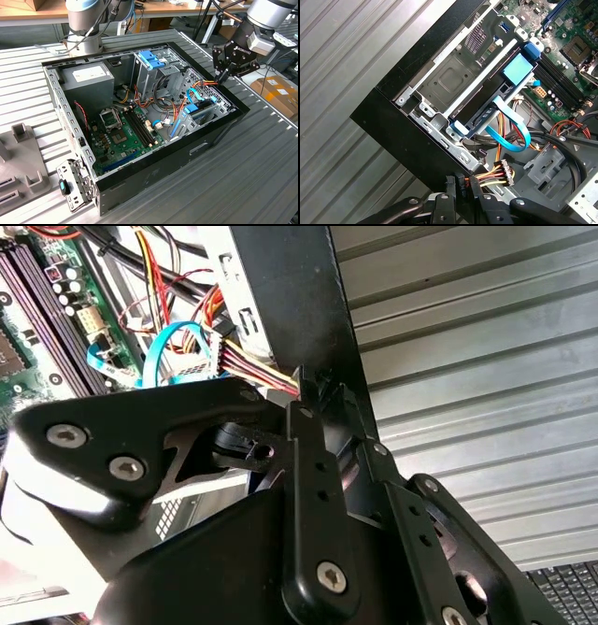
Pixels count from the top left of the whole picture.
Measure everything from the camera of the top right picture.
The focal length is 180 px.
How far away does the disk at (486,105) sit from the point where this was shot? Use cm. 18.9 cm
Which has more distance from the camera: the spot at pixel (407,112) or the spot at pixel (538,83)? the spot at pixel (538,83)
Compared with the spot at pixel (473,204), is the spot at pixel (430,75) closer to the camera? nope
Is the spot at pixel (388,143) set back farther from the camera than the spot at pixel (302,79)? nope
